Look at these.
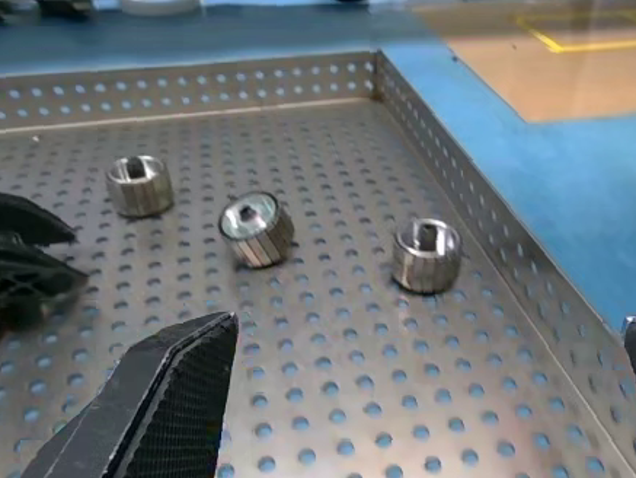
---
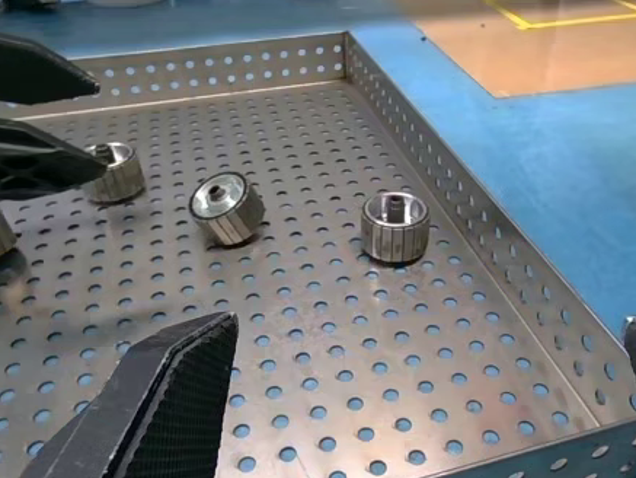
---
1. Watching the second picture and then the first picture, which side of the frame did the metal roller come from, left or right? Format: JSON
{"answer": "right"}
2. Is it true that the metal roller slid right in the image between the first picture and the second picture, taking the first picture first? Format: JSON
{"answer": "yes"}
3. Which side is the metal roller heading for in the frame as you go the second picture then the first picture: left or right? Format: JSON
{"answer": "left"}
